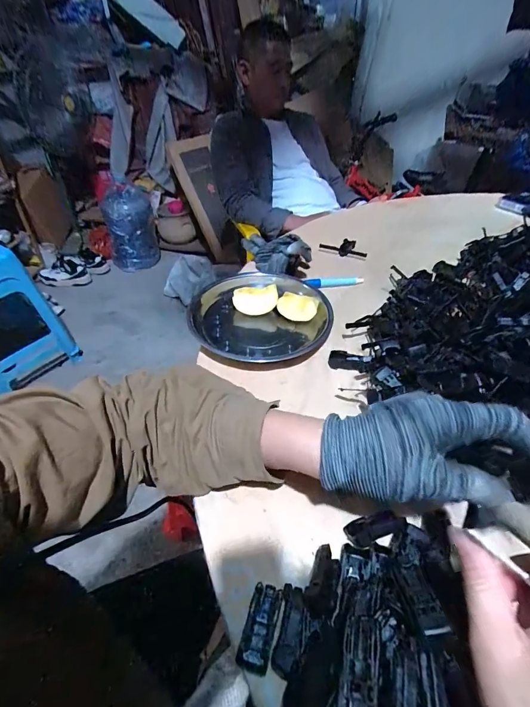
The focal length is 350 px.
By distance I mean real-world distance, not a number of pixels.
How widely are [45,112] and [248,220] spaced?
1886 mm

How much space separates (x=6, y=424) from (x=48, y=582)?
0.424 feet

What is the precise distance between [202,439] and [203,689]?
1.116ft

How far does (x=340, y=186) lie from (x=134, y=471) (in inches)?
61.30

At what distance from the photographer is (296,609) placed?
235mm

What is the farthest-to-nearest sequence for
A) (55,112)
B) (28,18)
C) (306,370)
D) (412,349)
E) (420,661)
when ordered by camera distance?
(55,112)
(28,18)
(306,370)
(412,349)
(420,661)

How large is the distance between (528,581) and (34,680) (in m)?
0.472

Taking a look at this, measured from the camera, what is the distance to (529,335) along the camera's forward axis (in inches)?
12.96

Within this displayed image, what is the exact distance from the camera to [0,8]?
173.8 centimetres

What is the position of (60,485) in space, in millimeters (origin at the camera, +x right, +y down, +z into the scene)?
(-143, 92, 247)

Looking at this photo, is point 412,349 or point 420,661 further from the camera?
point 412,349

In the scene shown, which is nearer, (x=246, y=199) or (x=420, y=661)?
(x=420, y=661)

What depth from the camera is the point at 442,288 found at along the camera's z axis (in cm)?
47.3

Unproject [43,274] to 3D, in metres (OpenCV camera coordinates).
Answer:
(-1.312, -0.465, 2.085)

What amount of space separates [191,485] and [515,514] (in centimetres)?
23.0

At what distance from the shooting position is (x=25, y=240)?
2.118 metres

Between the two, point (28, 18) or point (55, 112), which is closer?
point (28, 18)

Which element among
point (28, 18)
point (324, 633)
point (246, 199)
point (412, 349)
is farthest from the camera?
point (28, 18)

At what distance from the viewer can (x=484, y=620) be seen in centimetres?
16.7

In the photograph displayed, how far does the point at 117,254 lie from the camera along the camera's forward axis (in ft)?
7.561

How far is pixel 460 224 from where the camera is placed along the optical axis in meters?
0.741

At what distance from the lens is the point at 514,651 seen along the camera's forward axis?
0.508ft

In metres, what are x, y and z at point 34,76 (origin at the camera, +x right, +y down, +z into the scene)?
(-1.307, -1.571, 1.996)
